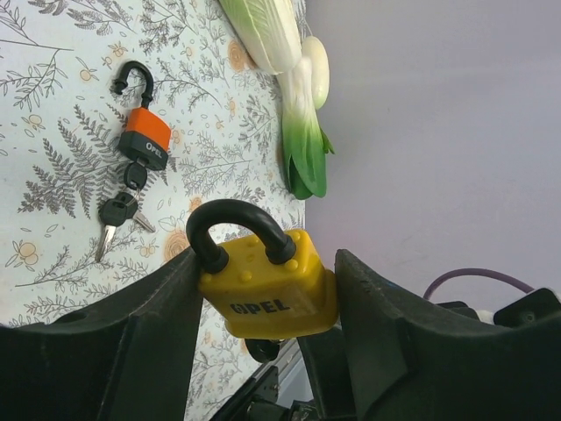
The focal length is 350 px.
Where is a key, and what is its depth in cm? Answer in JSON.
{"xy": [114, 210], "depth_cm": 28.9}
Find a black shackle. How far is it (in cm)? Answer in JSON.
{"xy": [223, 210], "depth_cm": 10.2}
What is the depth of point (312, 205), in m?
0.726
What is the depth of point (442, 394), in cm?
5.8
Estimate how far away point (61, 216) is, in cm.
25.8
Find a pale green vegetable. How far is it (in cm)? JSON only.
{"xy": [266, 26], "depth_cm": 41.6}
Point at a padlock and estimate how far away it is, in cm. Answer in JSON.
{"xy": [266, 280], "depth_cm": 11.7}
